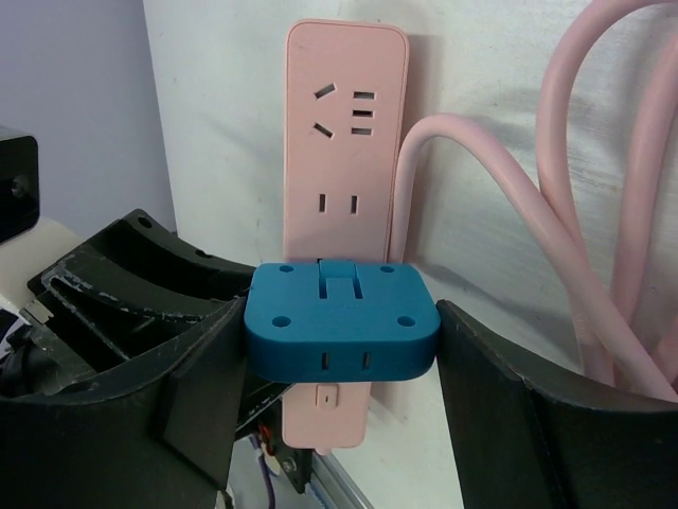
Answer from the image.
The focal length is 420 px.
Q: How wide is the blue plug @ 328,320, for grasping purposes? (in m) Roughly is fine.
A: 0.06 metres.
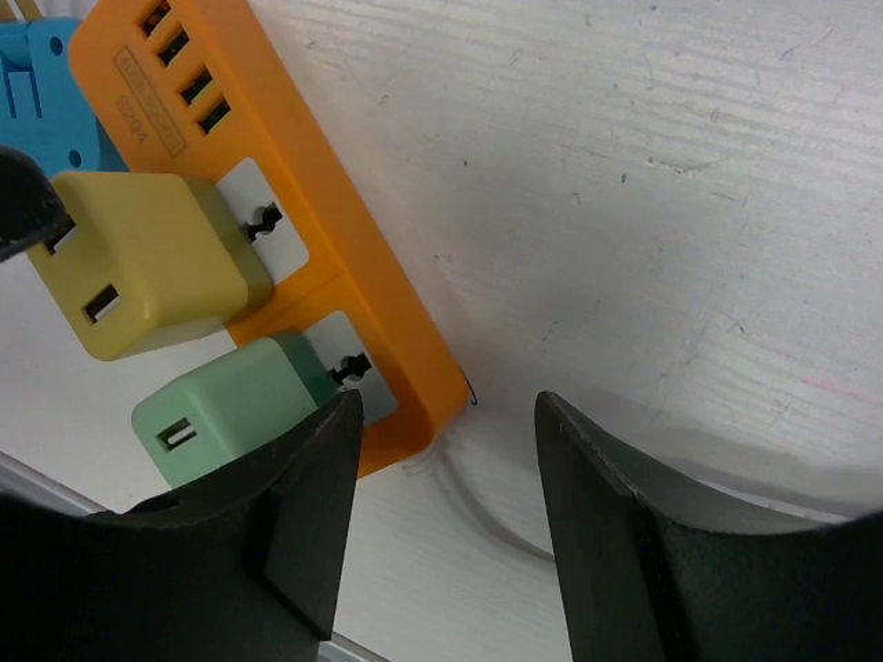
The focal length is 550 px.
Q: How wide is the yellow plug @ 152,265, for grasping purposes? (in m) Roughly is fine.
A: 0.05 metres.
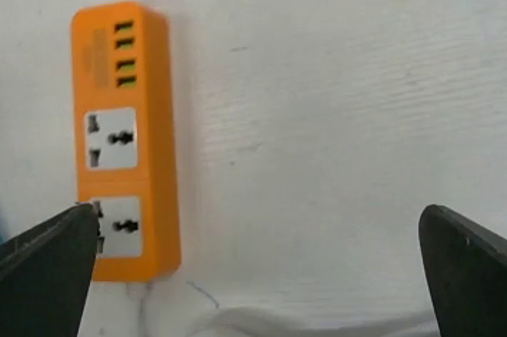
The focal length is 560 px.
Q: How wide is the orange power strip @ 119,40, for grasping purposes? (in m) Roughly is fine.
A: 0.06 metres.
